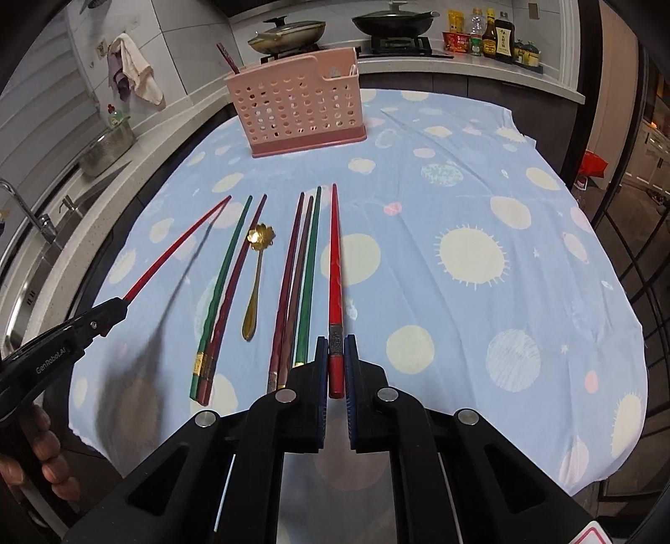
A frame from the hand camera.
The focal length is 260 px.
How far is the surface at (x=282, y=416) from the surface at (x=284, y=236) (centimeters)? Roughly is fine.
20 cm
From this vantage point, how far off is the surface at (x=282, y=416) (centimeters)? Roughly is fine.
7 cm
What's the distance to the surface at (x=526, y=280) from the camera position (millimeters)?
177 mm
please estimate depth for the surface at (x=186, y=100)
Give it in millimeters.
636 mm
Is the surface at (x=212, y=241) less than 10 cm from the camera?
no
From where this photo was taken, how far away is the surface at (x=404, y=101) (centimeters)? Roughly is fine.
42 cm
